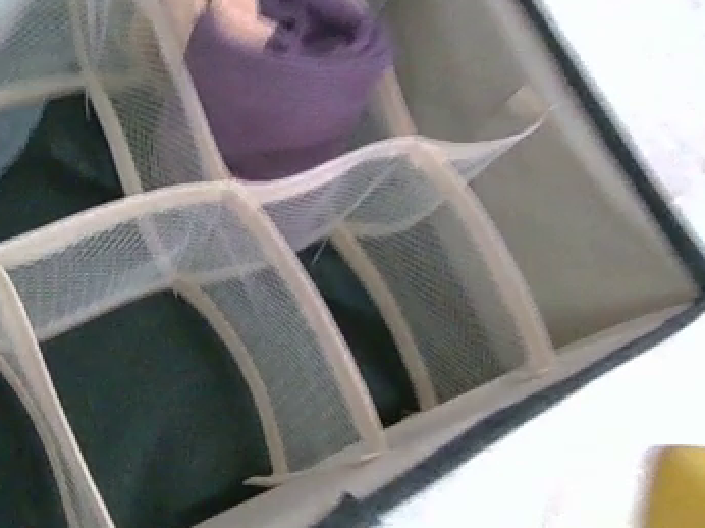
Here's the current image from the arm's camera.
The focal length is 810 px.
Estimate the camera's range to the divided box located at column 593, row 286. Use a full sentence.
The divided box located at column 593, row 286 is at a depth of 26.9 centimetres.
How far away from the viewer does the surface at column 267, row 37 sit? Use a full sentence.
The surface at column 267, row 37 sits 20.8 centimetres from the camera.
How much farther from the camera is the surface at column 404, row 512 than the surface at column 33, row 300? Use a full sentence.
The distance from the camera to the surface at column 404, row 512 minus the distance to the surface at column 33, row 300 comes out to 8.4 centimetres.
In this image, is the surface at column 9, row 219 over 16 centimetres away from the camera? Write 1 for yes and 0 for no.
1
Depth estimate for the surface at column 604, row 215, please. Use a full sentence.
As far as I can tell, the surface at column 604, row 215 is 26.1 centimetres from the camera.
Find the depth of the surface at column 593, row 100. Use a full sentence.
Relative to the camera, the surface at column 593, row 100 sits at a depth of 25.7 centimetres.
